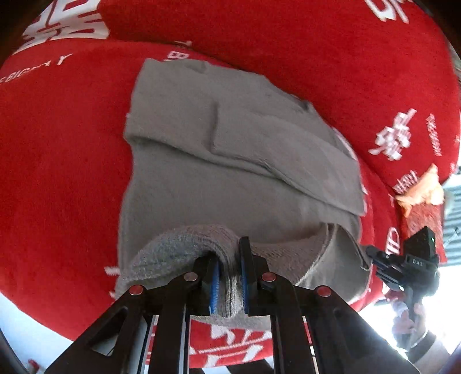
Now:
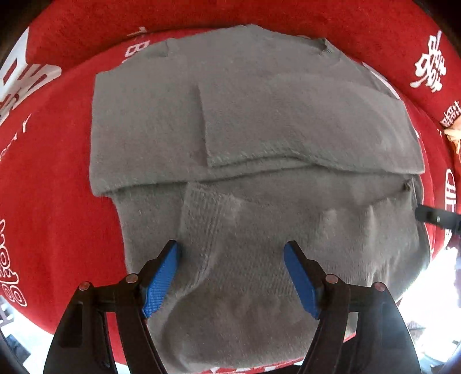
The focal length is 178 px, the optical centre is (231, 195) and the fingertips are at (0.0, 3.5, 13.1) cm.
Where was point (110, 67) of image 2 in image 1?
[155, 58]
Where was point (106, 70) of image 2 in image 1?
[152, 58]
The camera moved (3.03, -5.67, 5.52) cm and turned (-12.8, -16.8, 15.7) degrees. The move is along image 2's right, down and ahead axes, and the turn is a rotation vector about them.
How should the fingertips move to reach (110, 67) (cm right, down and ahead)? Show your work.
In image 1: (155, 58)
Lens distortion: too large to triangulate
Depth by eye ≈ 14.0 cm
Right of the camera ≈ -15.2 cm
Down from the camera ≈ -16.1 cm
From the fingertips = (right, down, depth) - fingertips = (-15.2, -16.1, 14.0) - (0.0, 3.5, 13.1) = (-15.2, -19.6, 0.9) cm
Between the fingers? no
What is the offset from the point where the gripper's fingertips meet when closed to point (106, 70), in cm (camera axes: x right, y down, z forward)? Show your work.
In image 1: (152, 58)
Lens distortion: too large to triangulate
Depth by eye ≈ 14.0 cm
Right of the camera ≈ -16.0 cm
Down from the camera ≈ -15.9 cm
From the fingertips = (right, down, depth) - fingertips = (-16.0, -15.9, 14.0) - (0.0, 3.5, 13.1) = (-16.0, -19.4, 0.9) cm
Between the fingers? no
